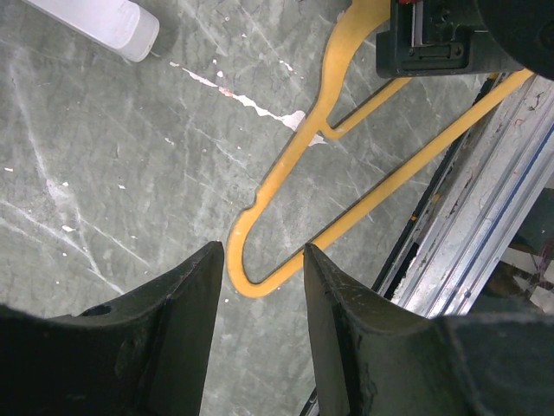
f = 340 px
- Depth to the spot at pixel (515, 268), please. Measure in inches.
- around 13.1 in
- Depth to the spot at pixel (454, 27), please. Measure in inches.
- around 5.8 in
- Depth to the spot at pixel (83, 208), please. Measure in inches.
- around 9.4 in
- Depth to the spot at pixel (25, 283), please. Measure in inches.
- around 9.6 in
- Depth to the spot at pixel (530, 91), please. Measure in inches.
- around 11.4 in
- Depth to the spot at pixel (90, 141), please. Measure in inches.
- around 9.1 in
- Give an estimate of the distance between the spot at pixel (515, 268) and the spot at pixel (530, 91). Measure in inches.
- around 6.6 in
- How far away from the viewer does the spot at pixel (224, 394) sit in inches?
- around 12.0 in
